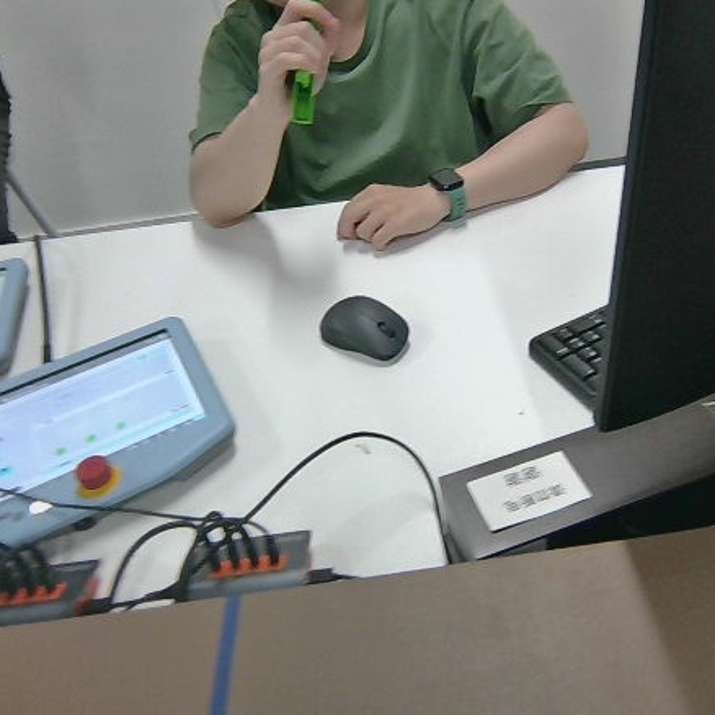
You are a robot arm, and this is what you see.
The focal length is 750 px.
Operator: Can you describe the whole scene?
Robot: A person in a green T-shirt sits at a white desk, holding a bright green object up near their face. On the desk are a dark computer mouse, part of a black keyboard, and a blue-grey control panel with a lit screen and a red button. Black cables and a brown surface are in the foreground, and a large black panel stands on the right.
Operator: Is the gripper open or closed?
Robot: Can't tell; no gripper is visible.
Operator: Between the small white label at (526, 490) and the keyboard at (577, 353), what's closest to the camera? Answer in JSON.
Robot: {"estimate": "small white label"}
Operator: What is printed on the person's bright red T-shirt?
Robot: The T-shirt is green, not red.
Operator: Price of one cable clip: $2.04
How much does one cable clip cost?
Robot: $2.04
